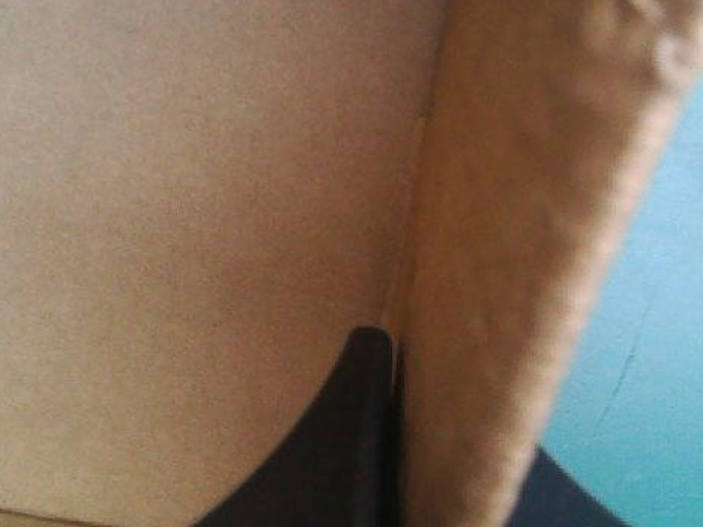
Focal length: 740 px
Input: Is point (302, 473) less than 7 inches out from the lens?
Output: Yep.
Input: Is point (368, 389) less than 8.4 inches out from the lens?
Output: Yep.
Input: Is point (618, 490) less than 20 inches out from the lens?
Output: Yep.
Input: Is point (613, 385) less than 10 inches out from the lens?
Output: Yep.
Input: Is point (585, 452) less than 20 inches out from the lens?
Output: Yep.
